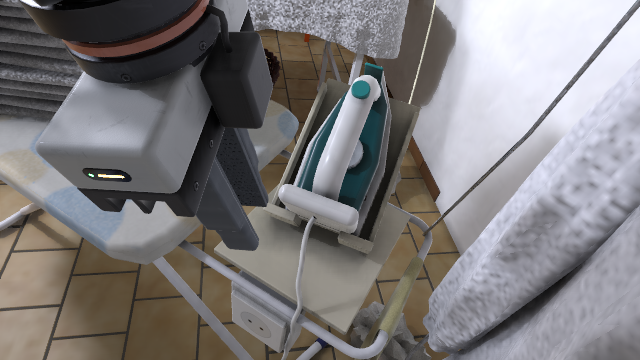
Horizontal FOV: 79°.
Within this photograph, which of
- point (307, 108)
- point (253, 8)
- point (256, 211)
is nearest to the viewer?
point (256, 211)

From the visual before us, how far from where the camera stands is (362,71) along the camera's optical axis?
2543mm

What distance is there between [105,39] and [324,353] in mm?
1256

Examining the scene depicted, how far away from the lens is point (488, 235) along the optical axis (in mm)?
378

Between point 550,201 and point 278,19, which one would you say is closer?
point 550,201

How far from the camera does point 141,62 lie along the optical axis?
14.6 centimetres

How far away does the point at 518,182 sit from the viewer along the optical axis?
1255mm

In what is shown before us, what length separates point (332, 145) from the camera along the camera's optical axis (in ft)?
1.42

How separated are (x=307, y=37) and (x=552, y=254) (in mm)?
2635

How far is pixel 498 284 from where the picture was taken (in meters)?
0.36

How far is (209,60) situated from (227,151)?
9.9 cm

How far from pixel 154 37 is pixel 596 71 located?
3.781 feet

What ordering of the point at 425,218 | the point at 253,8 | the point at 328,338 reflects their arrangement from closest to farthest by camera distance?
the point at 328,338 → the point at 253,8 → the point at 425,218

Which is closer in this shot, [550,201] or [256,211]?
[550,201]

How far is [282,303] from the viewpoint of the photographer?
0.48m

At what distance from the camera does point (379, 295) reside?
4.616 feet

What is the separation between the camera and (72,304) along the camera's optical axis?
4.029 ft

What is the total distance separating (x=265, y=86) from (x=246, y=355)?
1.03 metres

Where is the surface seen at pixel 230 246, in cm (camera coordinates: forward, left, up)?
(29.9, 6.9, -5.1)

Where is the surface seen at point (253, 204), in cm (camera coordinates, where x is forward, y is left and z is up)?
(32.4, 5.6, -2.1)

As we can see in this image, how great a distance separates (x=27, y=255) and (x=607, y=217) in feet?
5.29

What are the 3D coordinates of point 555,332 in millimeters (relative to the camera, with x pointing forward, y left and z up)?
(282, -172, -111)

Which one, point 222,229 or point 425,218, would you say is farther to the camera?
point 425,218
